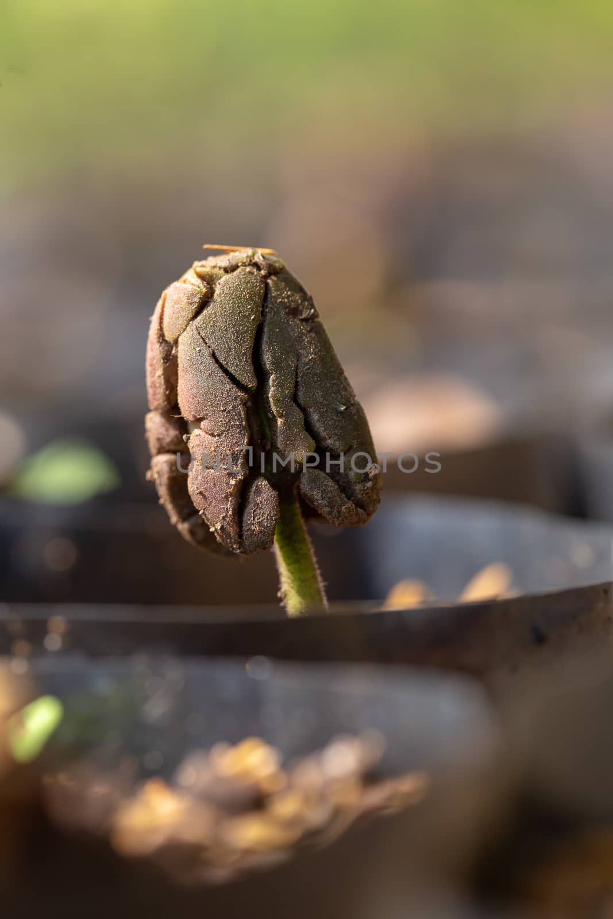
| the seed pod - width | 16 mm |
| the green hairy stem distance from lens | 115 mm |
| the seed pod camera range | 106 mm |
